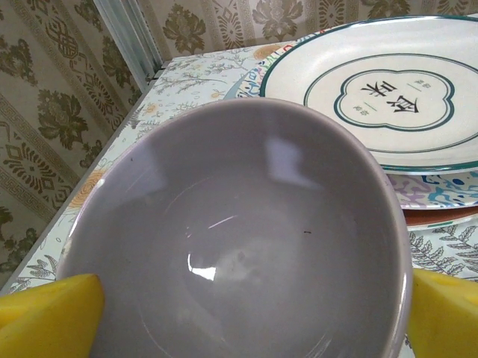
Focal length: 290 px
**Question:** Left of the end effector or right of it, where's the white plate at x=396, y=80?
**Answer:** right

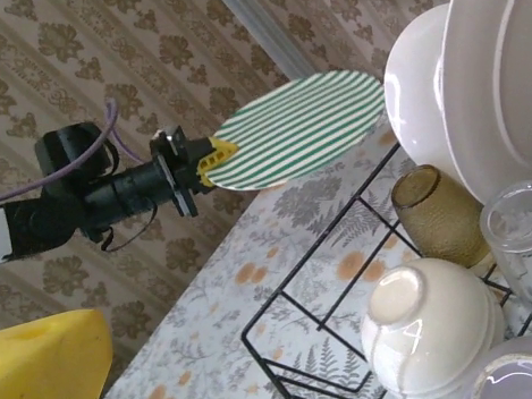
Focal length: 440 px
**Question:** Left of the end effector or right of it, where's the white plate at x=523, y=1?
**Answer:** right

